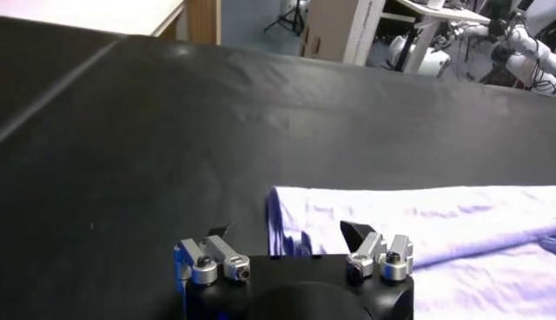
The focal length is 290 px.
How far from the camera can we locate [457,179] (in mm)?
387

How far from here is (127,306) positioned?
210mm

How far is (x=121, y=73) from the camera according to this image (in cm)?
46.0

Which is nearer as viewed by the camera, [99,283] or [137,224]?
[99,283]

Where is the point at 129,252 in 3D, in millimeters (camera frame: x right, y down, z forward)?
(-126, 78, 241)

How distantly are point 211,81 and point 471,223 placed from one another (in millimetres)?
419

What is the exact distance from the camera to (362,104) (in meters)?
0.502

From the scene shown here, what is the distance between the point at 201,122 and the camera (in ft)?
1.296

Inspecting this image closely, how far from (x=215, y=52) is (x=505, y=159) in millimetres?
543

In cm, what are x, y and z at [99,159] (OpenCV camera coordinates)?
(-19.8, -0.1, 31.5)

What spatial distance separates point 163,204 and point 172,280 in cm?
8.0

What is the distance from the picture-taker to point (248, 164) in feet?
1.129

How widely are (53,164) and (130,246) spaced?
0.462 ft

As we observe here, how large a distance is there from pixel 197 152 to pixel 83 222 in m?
0.136

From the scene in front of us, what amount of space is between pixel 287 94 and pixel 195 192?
25.9cm

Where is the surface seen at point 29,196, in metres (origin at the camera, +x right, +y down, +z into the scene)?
(-0.234, 0.033, 0.267)

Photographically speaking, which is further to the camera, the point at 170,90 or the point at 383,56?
the point at 383,56

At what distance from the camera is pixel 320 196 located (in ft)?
0.991

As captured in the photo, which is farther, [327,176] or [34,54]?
[34,54]

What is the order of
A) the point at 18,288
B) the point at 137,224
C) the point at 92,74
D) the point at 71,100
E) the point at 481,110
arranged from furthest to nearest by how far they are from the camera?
the point at 481,110
the point at 92,74
the point at 71,100
the point at 137,224
the point at 18,288

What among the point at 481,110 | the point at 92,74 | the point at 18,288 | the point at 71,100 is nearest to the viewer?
the point at 18,288

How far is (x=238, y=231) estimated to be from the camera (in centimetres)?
27.3

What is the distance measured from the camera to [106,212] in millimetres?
265
